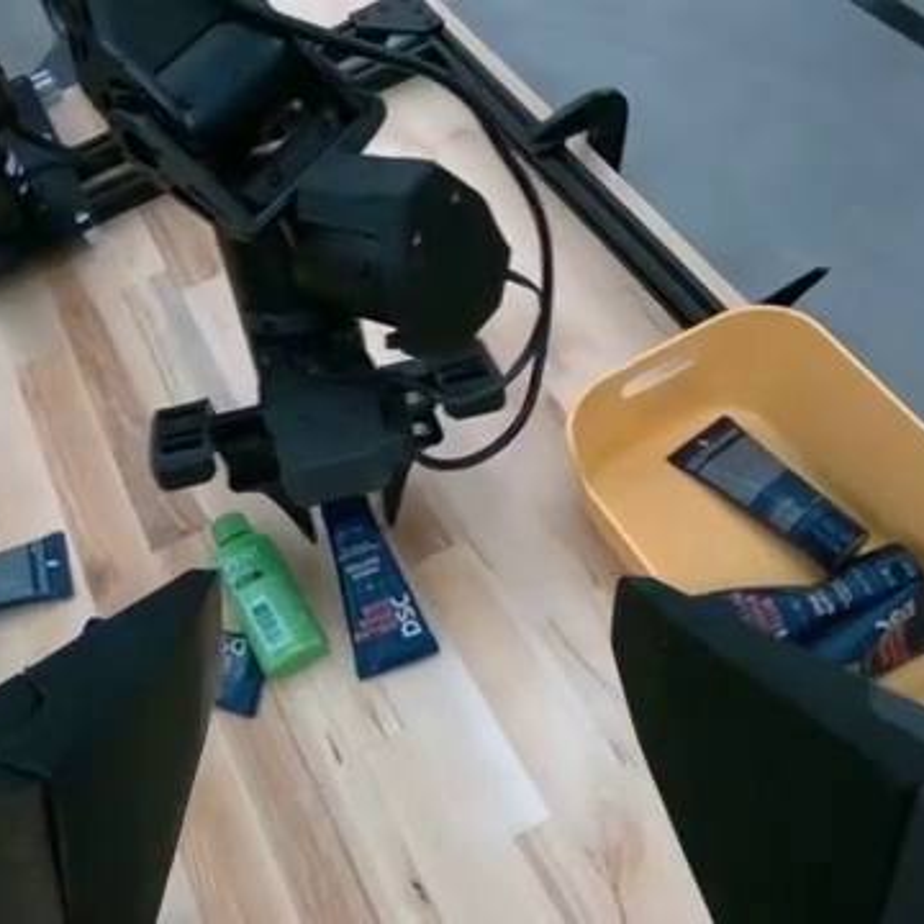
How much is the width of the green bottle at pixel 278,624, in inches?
1.3 inches.
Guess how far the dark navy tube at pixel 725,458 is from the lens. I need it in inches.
18.3 inches.
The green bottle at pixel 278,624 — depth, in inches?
17.7 inches.
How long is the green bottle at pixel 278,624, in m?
0.101 meters.
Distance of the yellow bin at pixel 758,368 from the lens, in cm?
45.8 centimeters.
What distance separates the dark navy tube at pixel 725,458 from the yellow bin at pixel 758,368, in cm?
5.2 centimeters.
